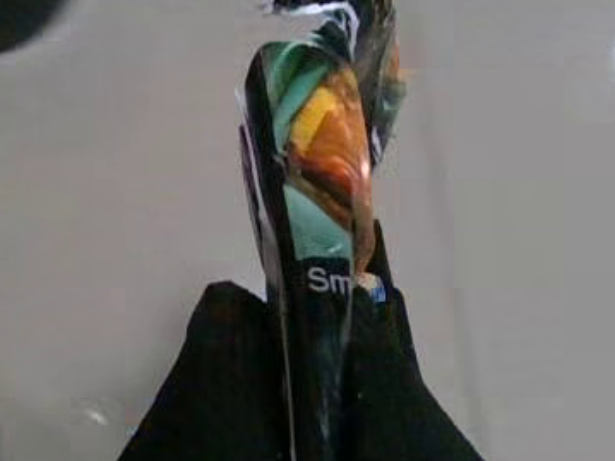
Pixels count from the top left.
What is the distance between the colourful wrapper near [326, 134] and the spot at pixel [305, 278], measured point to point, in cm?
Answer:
2.3 cm
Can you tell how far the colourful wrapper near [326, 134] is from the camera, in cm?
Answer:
9.2 cm
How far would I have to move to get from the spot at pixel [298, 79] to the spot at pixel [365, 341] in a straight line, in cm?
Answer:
3.8 cm
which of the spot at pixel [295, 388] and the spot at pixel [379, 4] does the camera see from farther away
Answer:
the spot at pixel [379, 4]
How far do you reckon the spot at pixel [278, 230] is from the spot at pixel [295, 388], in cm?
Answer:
2.0 cm
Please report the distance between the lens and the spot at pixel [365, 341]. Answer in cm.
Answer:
7.8 cm
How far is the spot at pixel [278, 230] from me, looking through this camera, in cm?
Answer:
8.3 cm
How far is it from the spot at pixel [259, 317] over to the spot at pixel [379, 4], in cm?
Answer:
7.1 cm
